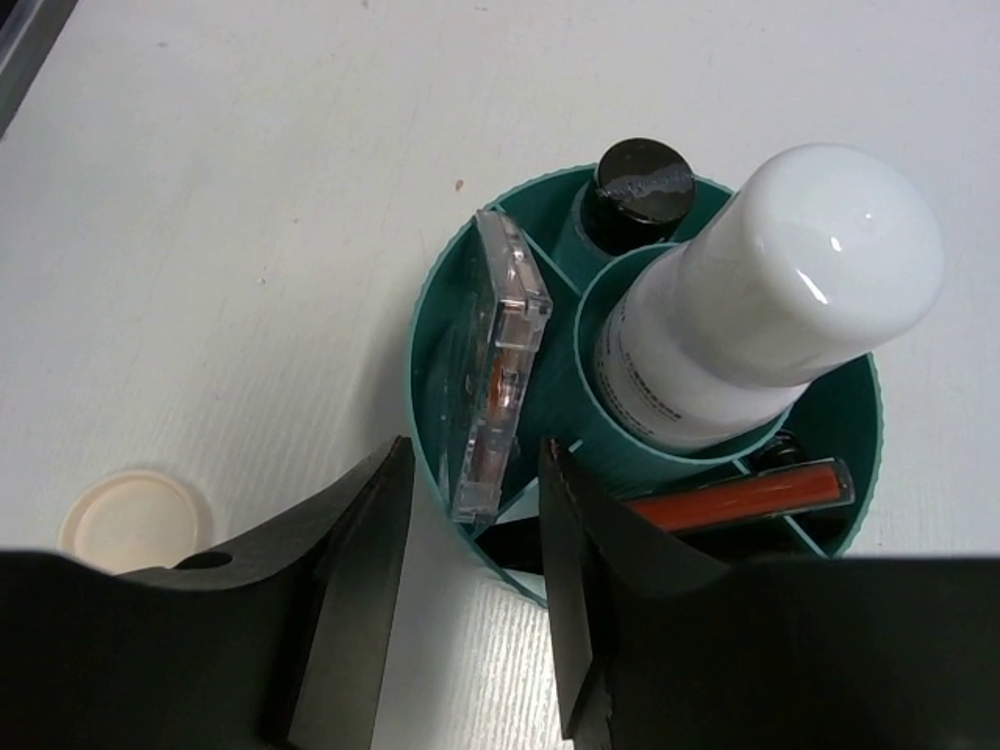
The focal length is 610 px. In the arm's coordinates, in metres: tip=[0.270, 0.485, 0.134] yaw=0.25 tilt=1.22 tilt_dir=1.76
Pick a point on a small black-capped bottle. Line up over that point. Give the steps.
Small black-capped bottle: pixel (636, 199)
Spot straight below the gripper: (473, 454)
Gap right in the picture ≈ 0.043 m
Gap up in the picture ≈ 0.072 m
Picture right, in the arm's axes = (cos(yaw), sin(yaw)) = (cos(0.25), sin(0.25)) = (0.969, 0.247)
Picture up, in the arm's axes = (-sin(yaw), cos(yaw)) = (-0.247, 0.969)
Move = gap right · picture right + gap up · picture up = 0.043 · (0.969, 0.247) + 0.072 · (-0.247, 0.969) = (0.024, 0.080) m
New position = tip + move = (0.270, 0.485) + (0.024, 0.080) = (0.294, 0.565) m
Distance to move = √(0.024² + 0.080²) = 0.084 m
Lined up before the move (within 0.02 m)? 0.084 ≥ 0.02, so no
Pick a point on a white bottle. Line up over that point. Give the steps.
White bottle: pixel (817, 264)
Spot straight below the gripper: (473, 454)
Gap right in the picture ≈ 0.044 m
Gap up in the picture ≈ 0.016 m
Picture right, in the arm's axes = (cos(yaw), sin(yaw)) = (cos(0.25), sin(0.25)) = (0.969, 0.247)
Picture up, in the arm's axes = (-sin(yaw), cos(yaw)) = (-0.247, 0.969)
Move = gap right · picture right + gap up · picture up = 0.044 · (0.969, 0.247) + 0.016 · (-0.247, 0.969) = (0.039, 0.026) m
New position = tip + move = (0.270, 0.485) + (0.039, 0.026) = (0.309, 0.511) m
Distance to move = √(0.039² + 0.026²) = 0.047 m
Lined up before the move (within 0.02 m)? 0.047 ≥ 0.02, so no
